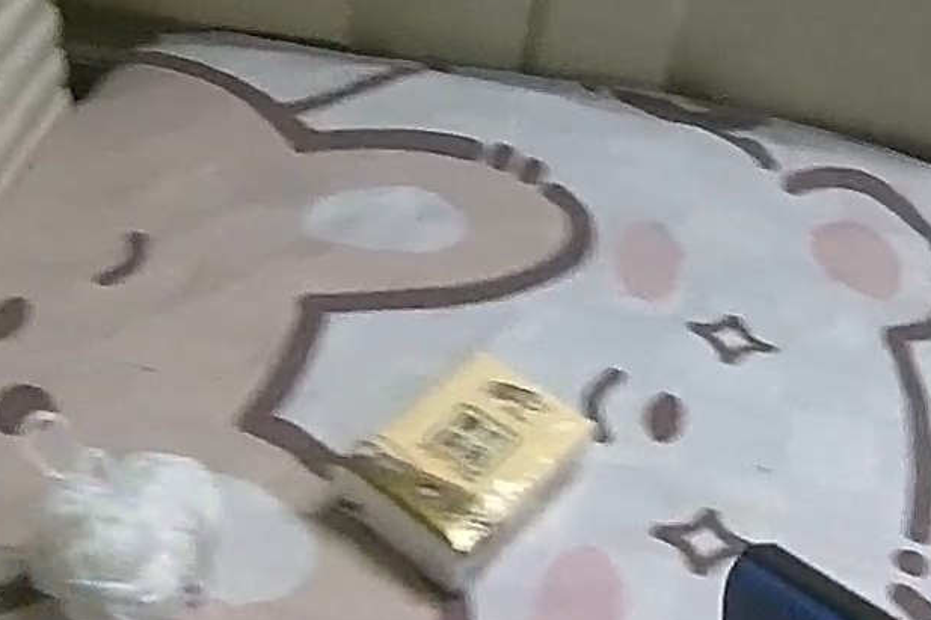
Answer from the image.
If a finger tracing straight across the picture must touch the yellow packet seen at (x=470, y=445) before the white fluffy ball, does it start from the left or right?
right
Cutting a strip off one side of this photo to lose the white fluffy ball but keep the yellow packet seen at (x=470, y=445), which side should I cut, right or left?
left
Treating the picture as a map oriented with south at the top, which is further south: the white fluffy ball or the yellow packet seen at (x=470, y=445)?
the yellow packet
